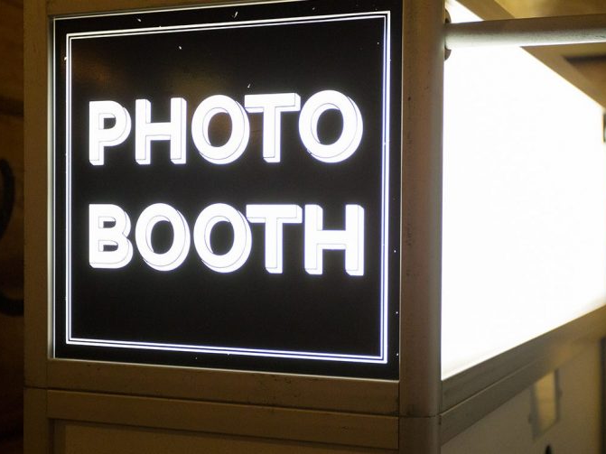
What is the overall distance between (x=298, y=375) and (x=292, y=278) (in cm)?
15

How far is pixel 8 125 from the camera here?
249 cm

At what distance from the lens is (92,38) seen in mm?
1522

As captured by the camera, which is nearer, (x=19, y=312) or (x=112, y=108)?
(x=112, y=108)

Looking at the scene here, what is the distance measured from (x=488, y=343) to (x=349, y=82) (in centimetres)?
60

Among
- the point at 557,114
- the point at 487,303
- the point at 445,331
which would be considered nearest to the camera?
the point at 445,331

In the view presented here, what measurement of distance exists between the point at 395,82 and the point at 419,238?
9.5 inches

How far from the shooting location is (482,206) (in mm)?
1635

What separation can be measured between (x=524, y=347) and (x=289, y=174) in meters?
0.72

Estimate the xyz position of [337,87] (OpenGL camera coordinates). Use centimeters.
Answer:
(5, 22, -136)

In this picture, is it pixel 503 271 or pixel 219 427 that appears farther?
pixel 503 271

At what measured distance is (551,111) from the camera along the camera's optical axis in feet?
6.99

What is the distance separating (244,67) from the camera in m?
1.41

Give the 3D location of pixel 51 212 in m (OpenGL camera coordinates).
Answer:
(-0.44, 0.03, -1.54)

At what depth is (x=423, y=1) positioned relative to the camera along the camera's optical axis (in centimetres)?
130

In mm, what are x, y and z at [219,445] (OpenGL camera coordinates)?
(-134, -354, -1420)

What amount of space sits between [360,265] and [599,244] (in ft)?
5.22

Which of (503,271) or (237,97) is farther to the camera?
(503,271)

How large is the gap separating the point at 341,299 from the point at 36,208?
22.6 inches

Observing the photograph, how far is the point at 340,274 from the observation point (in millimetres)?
1356

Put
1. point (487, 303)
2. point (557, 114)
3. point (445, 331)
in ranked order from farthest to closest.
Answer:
point (557, 114) → point (487, 303) → point (445, 331)

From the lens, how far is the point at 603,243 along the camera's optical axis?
2.75m

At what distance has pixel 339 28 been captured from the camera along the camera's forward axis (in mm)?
1360
